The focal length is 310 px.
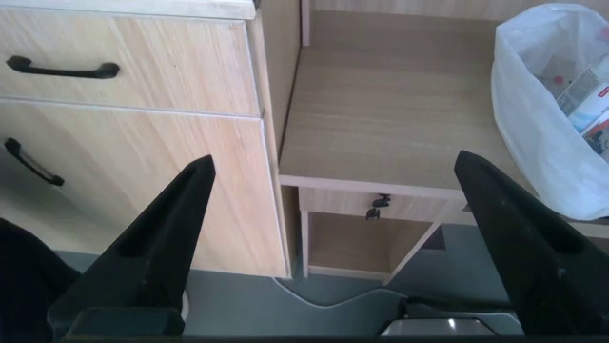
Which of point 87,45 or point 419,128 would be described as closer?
point 87,45

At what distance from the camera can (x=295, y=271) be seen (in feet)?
3.605

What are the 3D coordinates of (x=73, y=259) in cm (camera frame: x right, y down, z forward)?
(-78.5, 27.6, 111.3)

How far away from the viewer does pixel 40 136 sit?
19.18 inches

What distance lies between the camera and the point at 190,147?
1.525 ft

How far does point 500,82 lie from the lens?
0.511 m

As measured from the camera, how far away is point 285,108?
20.94 inches

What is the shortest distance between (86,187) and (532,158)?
762mm

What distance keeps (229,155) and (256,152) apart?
0.043 meters

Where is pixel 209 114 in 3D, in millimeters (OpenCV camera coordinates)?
(-114, -82, 402)

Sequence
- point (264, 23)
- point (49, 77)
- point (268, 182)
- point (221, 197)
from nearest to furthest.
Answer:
point (264, 23) < point (49, 77) < point (268, 182) < point (221, 197)

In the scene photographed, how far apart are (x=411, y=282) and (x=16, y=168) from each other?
108.6cm

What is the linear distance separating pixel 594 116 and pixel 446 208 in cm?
23.1

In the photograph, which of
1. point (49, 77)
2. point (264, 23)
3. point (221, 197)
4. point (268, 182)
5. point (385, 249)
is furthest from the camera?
point (385, 249)

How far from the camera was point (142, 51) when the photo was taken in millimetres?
333

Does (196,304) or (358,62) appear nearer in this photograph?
(358,62)

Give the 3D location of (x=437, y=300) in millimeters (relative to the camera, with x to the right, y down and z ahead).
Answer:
(451, 396, 1044)

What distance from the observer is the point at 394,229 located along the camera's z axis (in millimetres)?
960

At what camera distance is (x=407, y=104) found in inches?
22.21

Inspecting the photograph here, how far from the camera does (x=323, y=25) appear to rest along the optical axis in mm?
690

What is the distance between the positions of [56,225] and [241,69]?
0.792 m

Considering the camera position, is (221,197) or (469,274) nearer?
(221,197)

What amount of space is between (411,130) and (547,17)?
0.292 metres
